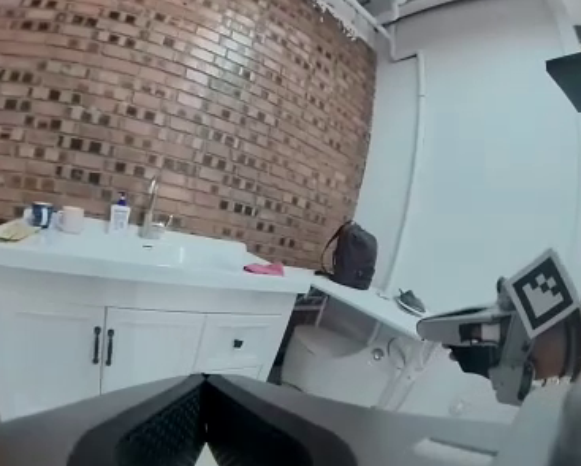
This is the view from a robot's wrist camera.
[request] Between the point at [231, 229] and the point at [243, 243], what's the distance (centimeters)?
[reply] 10.7
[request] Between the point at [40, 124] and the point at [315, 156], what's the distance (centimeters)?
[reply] 142.3
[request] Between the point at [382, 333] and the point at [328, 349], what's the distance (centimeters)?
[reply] 54.9
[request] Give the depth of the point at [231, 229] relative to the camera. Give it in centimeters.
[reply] 119.3
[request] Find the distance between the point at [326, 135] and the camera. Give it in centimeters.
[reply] 156.6
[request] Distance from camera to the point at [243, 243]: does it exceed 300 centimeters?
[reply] No.
